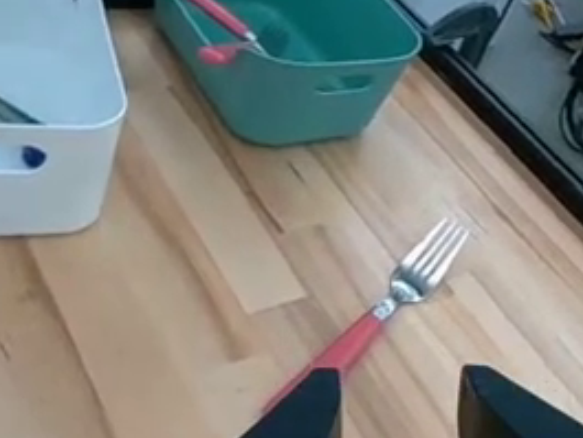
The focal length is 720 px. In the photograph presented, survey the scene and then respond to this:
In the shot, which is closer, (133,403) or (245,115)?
(133,403)

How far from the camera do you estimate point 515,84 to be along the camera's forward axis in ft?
8.23

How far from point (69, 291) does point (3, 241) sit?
0.05 meters

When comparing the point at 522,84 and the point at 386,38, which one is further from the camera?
the point at 522,84

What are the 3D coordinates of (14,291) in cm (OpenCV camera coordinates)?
(-14.2, 3.8, 37.5)

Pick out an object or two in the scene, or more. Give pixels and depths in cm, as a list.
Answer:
- red-handled fork [379, 320]: 41.4 cm

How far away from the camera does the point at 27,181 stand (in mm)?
370

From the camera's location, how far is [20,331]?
0.36m

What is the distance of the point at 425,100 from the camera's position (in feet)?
2.02

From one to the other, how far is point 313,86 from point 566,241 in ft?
0.74

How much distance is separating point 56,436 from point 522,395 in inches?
11.09

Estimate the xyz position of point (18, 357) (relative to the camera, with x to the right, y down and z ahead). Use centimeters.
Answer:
(-13.1, 6.7, 34.8)

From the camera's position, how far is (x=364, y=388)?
384 mm

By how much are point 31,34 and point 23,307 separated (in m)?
0.22

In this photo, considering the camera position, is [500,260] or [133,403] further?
[500,260]

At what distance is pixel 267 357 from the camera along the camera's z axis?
0.38 m

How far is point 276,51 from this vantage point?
601 mm

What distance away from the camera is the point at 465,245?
0.49 meters
